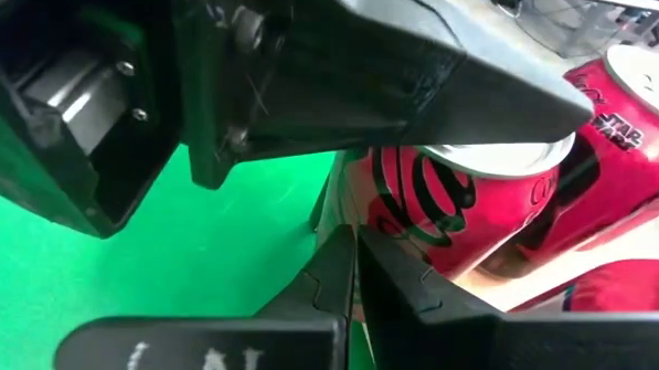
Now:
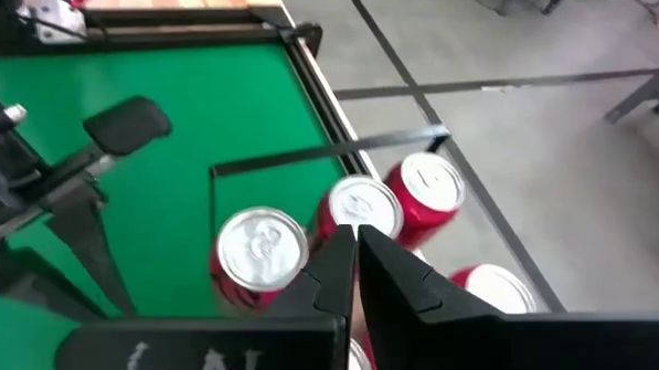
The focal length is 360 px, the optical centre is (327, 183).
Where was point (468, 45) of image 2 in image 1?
hidden
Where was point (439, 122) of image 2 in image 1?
hidden
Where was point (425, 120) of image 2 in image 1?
hidden
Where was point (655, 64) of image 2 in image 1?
out of view
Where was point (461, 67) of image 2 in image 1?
hidden
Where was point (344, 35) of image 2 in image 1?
hidden
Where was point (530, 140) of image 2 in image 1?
hidden
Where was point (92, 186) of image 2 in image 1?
moved
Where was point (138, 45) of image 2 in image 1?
out of view
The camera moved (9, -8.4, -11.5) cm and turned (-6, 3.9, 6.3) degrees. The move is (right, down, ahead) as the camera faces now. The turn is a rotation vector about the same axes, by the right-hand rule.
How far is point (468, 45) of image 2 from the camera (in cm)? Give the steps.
Match in image 1: hidden, so can't triangulate
Depth by eye ≈ 242.4 cm
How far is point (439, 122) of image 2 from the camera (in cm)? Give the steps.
Match in image 1: hidden, so can't triangulate
Depth by eye ≈ 191.0 cm
